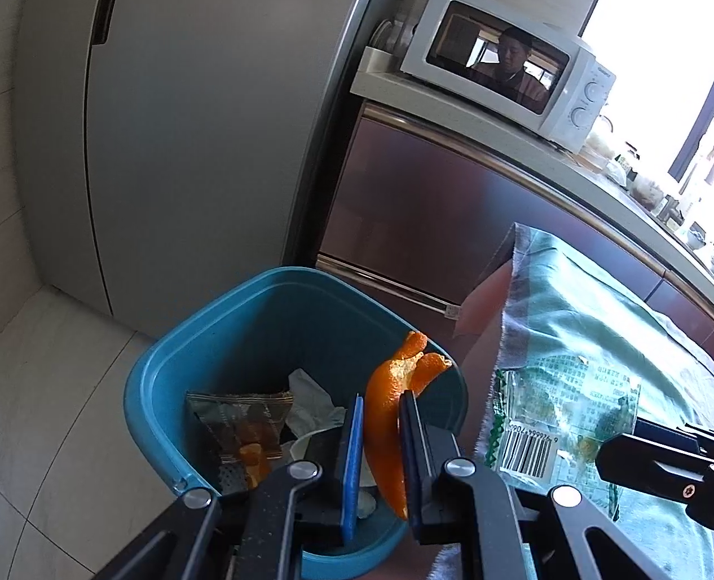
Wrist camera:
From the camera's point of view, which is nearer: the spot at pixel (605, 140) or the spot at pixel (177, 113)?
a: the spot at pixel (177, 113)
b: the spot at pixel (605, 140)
a
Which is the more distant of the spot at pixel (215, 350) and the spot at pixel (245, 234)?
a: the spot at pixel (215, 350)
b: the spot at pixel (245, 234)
b
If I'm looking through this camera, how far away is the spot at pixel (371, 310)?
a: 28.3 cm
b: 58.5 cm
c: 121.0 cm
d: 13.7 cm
a
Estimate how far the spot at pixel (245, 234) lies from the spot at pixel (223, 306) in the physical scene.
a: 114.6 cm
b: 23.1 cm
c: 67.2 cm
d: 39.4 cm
d
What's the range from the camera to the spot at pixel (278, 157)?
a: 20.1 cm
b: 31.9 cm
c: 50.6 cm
c
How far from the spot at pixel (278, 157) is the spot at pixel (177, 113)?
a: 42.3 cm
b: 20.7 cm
b
